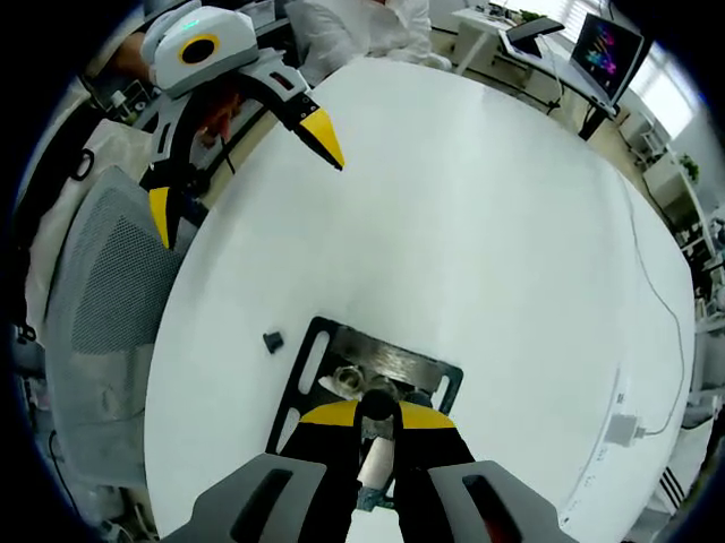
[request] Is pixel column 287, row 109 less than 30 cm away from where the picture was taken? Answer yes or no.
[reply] Yes.
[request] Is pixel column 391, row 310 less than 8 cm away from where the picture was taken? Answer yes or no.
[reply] No.
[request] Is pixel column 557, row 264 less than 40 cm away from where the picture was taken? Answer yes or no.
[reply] Yes.
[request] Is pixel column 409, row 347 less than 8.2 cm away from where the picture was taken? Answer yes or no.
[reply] No.
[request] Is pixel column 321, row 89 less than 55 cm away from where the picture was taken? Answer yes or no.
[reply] Yes.
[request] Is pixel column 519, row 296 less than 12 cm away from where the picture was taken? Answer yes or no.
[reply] No.
